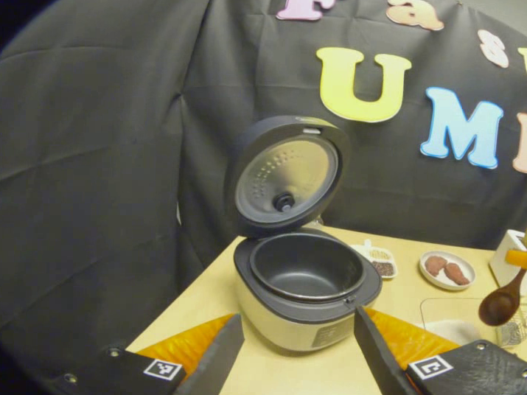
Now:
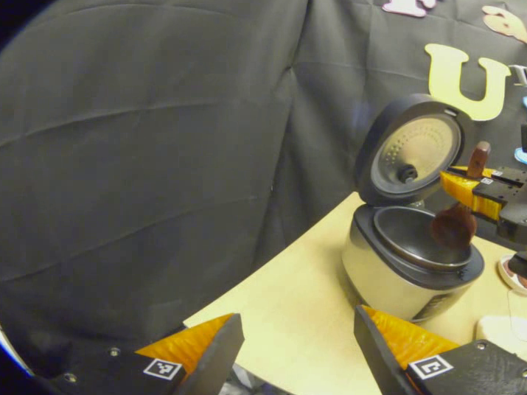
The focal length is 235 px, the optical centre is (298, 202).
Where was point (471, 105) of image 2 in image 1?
[366, 107]
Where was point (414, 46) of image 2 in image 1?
[305, 53]
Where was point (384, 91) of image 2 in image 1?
[273, 106]
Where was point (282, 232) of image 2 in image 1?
[201, 262]
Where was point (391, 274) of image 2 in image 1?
[270, 314]
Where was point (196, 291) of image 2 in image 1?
[134, 333]
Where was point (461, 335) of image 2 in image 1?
hidden
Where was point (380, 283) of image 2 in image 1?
[266, 321]
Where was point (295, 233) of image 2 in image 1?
[213, 261]
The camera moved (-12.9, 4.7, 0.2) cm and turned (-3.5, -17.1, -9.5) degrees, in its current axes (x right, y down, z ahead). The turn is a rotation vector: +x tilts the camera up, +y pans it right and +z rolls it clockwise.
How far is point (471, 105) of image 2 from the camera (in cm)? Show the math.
In image 1: (366, 107)
Lens distortion: too large to triangulate
Depth by eye ≈ 67.3 cm
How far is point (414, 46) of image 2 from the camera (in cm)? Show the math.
In image 1: (305, 53)
Lens distortion: too large to triangulate
Depth by eye ≈ 70.2 cm
